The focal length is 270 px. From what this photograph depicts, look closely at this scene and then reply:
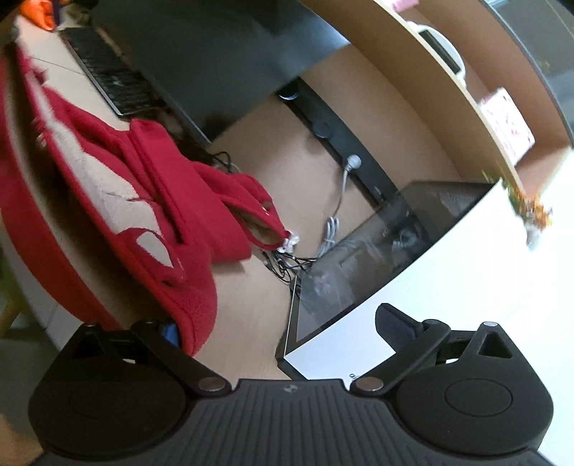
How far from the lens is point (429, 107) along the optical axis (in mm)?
564

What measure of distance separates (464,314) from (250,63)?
0.59 meters

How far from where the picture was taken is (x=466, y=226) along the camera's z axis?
30.6cm

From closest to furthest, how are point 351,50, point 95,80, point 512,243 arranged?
point 512,243 → point 95,80 → point 351,50

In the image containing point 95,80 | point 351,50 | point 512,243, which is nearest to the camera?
point 512,243

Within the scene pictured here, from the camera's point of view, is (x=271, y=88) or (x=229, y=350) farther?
(x=271, y=88)

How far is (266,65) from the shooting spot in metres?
0.46

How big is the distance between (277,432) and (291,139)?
0.72 m

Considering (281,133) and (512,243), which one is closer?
(512,243)

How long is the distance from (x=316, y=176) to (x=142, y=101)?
0.49 meters

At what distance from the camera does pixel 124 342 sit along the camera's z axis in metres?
0.08

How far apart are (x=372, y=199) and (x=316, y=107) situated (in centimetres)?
29.6

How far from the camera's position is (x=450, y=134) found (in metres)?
0.57

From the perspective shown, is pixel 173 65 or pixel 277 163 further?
pixel 277 163

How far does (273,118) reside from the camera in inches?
26.38

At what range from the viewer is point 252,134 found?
68.1 cm

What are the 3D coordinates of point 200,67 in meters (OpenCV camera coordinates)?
(-0.196, -0.374, 0.444)

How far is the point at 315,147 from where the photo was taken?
2.256 ft

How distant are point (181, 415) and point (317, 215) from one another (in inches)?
27.88

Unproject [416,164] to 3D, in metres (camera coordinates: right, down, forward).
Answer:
(0.343, -0.232, 0.677)

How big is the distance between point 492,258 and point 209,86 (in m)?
0.59

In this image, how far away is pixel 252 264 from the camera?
585 millimetres

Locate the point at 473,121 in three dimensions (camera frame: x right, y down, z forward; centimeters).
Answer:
(39.6, -27.9, 45.3)
